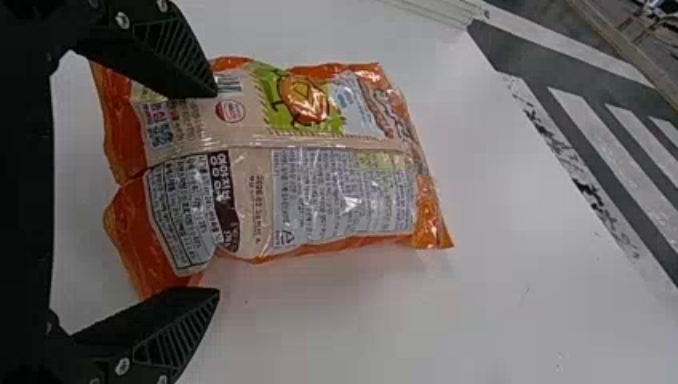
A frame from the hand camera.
camera depth of the bag seen at (319,192) (inches)	7.8
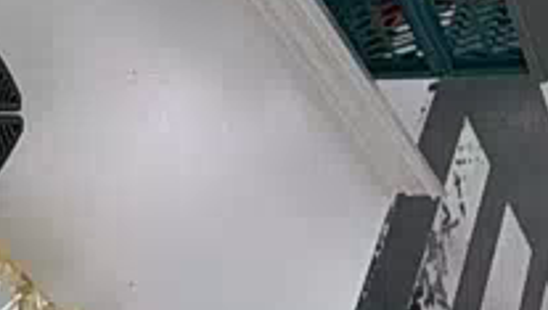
camera depth of the spot at pixel (271,274) (inches)	14.8
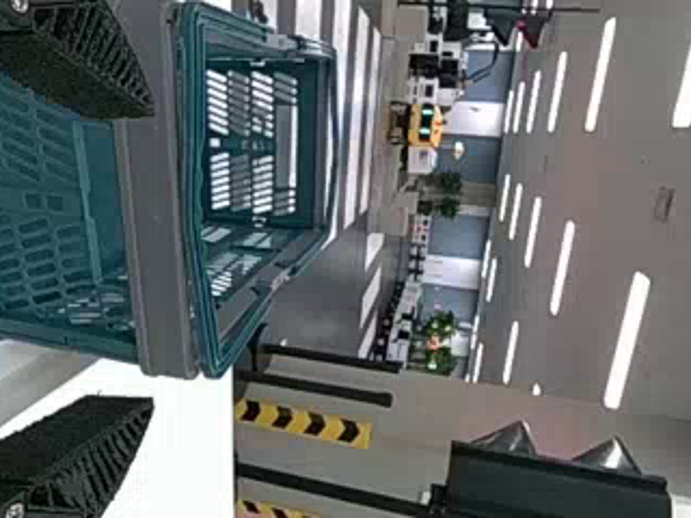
camera depth of the crate seen at (165,216) (inches)	9.0
